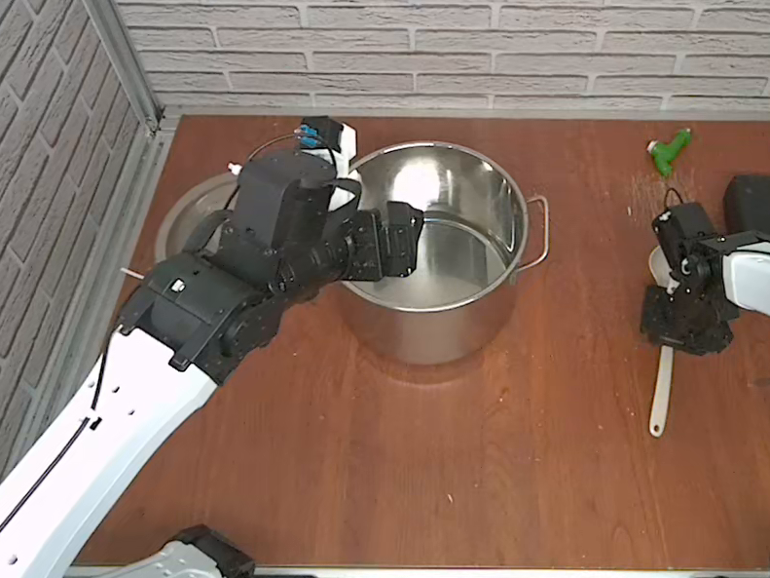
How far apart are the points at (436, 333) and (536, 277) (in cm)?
17.6
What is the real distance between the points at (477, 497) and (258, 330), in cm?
46.0
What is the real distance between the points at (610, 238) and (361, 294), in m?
0.430
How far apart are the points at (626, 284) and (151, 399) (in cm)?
73.5
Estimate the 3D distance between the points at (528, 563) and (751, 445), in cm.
31.6
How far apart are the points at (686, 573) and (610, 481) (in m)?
0.124
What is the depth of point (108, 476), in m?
0.423
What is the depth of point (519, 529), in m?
0.814
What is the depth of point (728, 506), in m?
0.833
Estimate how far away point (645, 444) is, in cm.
88.2
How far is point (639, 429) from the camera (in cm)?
89.7
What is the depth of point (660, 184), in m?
1.140
